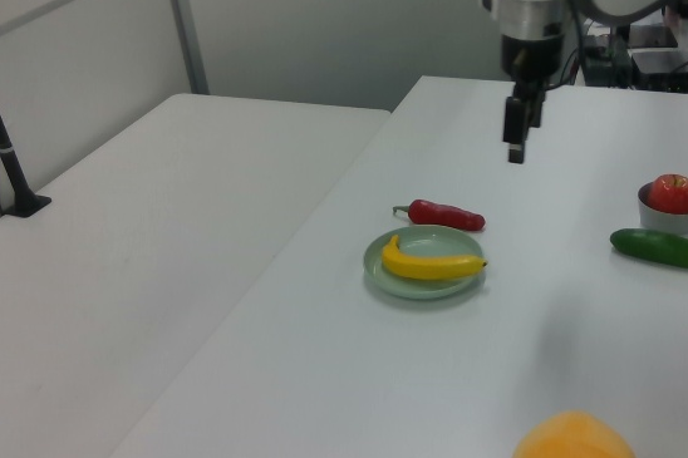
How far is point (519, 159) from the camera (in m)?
1.016
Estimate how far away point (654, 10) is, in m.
0.791
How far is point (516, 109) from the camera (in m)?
0.952
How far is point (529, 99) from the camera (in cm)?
96.9
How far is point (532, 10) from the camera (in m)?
0.885
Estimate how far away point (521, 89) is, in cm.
96.6
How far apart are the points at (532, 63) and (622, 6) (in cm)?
17.0
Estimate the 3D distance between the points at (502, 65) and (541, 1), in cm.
10.7
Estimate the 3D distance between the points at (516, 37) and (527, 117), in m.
0.111
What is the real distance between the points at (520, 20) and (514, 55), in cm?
5.1
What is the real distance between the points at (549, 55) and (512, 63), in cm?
4.5
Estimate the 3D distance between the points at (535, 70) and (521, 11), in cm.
8.1
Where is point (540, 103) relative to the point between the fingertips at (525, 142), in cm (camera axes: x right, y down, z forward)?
2.1, -5.4, 0.1
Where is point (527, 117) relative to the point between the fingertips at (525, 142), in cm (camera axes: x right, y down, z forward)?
-1.1, -1.9, -7.4
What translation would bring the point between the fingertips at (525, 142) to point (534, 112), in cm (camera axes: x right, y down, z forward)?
-0.3, -2.5, -7.7
